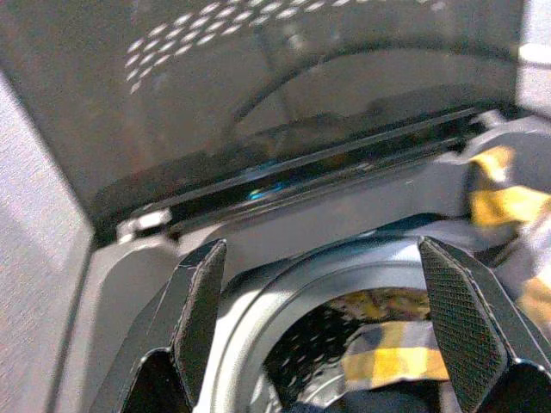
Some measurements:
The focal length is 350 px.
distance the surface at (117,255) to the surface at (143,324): 23.0 centimeters.
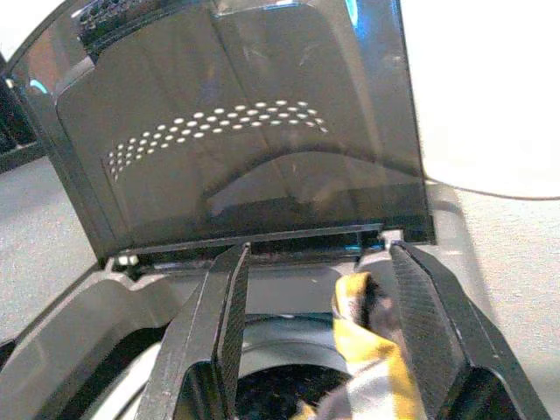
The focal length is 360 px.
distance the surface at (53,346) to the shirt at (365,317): 36.4 centimeters.
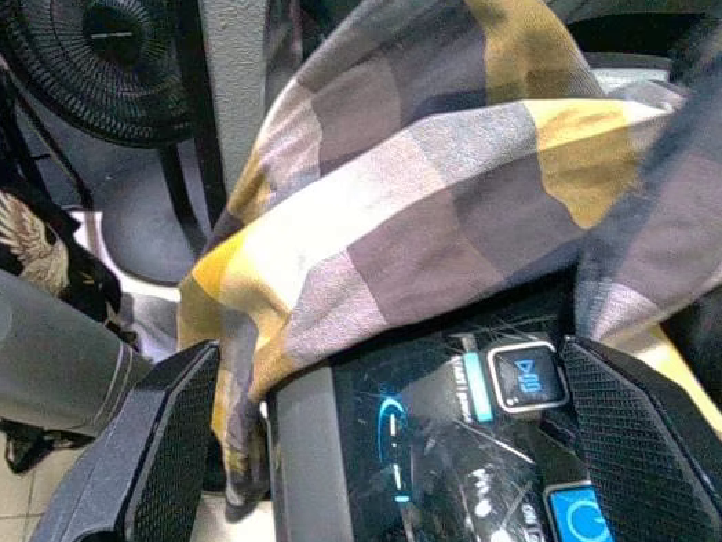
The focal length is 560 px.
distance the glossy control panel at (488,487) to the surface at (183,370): 8.4 centimeters.
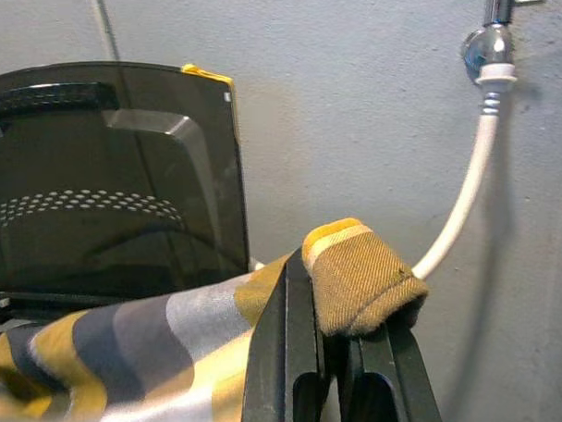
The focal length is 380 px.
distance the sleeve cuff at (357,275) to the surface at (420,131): 38.8 centimeters.
